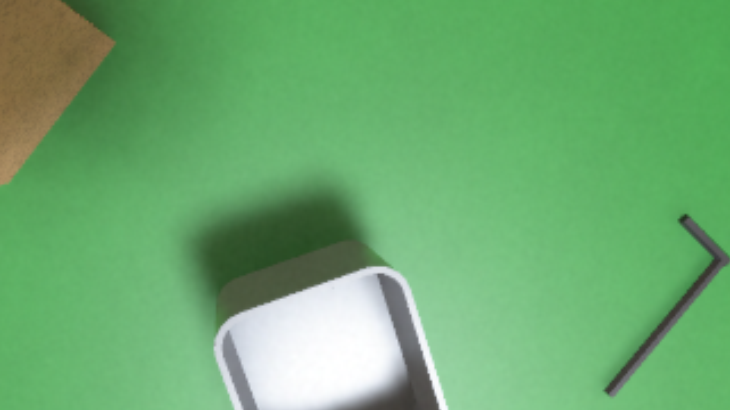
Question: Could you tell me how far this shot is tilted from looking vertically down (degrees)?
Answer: roughly 13°

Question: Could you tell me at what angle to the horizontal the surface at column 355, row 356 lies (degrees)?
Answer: roughly 0°

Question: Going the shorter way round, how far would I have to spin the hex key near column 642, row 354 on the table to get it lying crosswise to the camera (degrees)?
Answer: roughly 49°

